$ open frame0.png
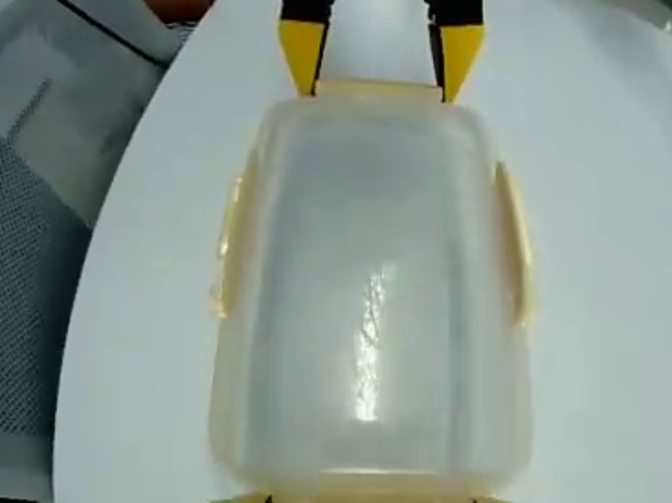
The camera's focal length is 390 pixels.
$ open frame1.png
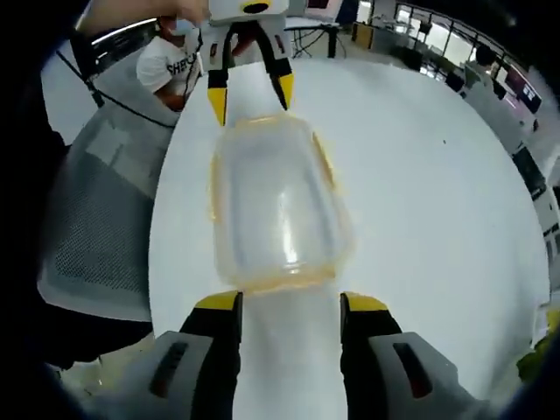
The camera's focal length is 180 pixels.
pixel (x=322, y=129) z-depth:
28.9 cm
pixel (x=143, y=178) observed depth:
27.1 cm
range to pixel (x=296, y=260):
19.8 cm
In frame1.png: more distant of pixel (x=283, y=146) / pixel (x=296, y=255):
pixel (x=283, y=146)
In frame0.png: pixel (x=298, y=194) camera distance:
21.5 cm
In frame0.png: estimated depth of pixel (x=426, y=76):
30.2 cm
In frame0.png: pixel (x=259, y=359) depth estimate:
17.3 cm
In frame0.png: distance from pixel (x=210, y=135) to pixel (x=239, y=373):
19.1 cm
